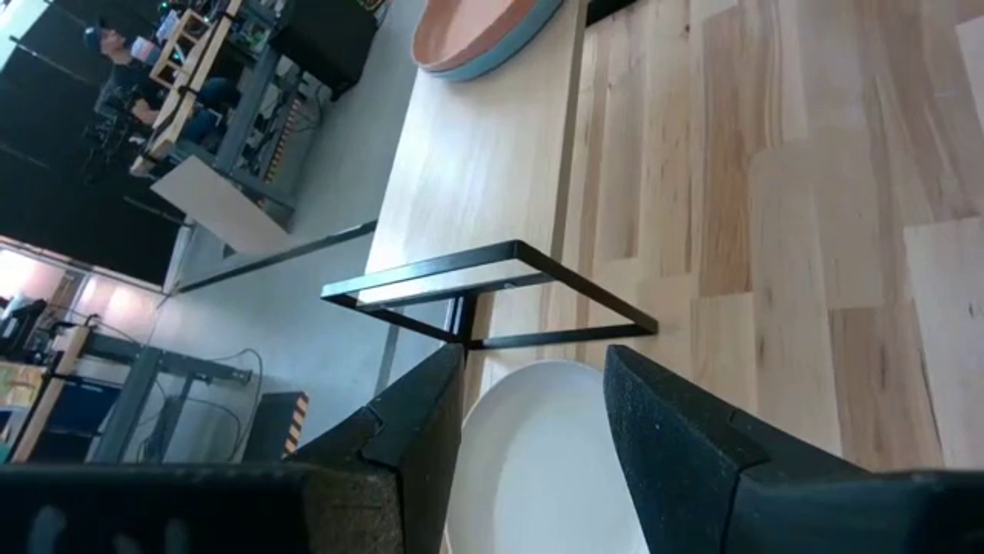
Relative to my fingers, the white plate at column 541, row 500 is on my right.
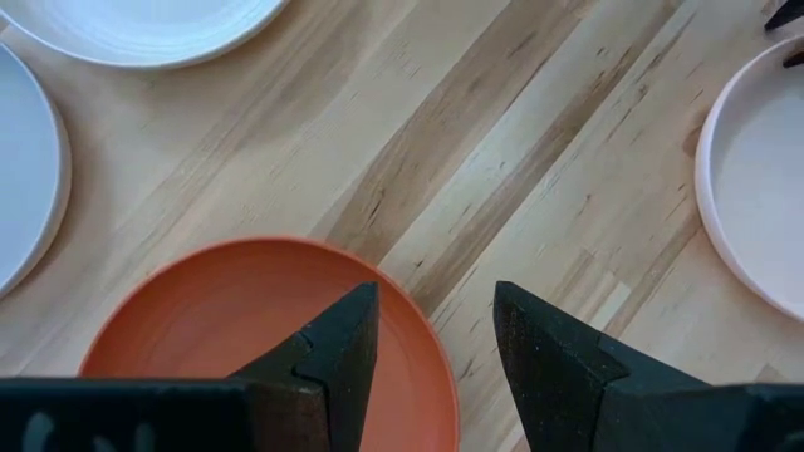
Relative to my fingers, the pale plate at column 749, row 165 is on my right.
